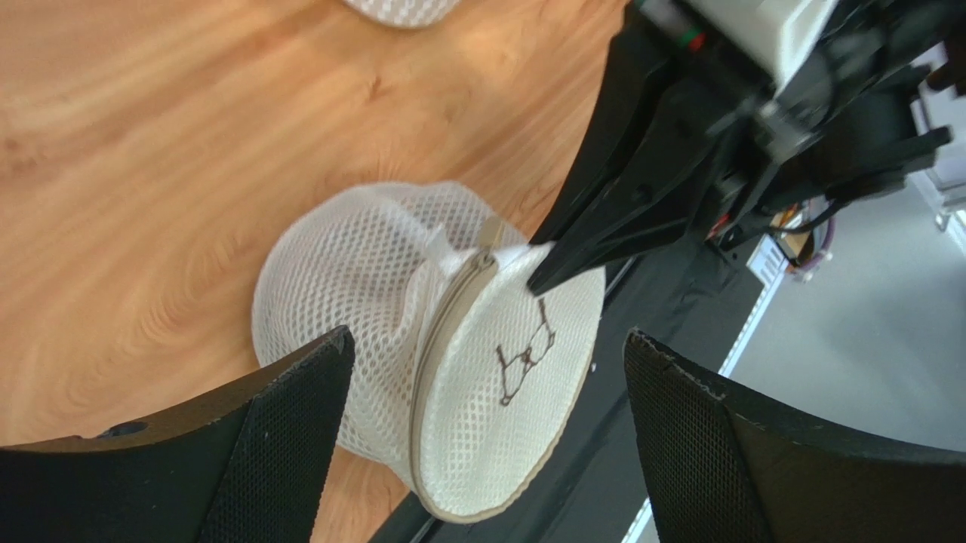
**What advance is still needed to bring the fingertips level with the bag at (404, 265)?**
7 cm.

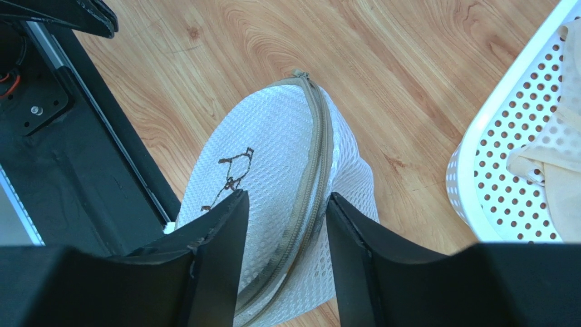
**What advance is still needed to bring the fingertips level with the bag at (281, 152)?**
4 cm.

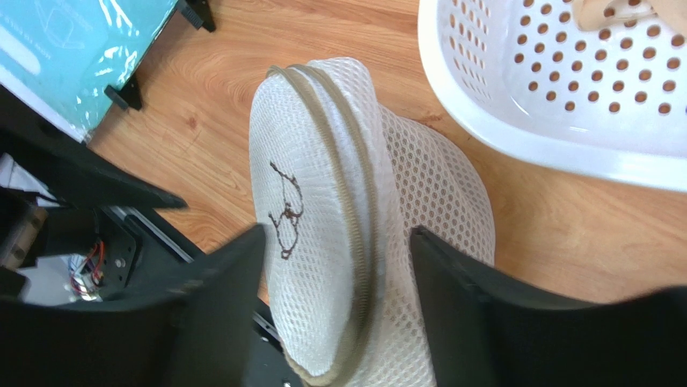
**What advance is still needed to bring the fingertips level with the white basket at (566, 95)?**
9 cm.

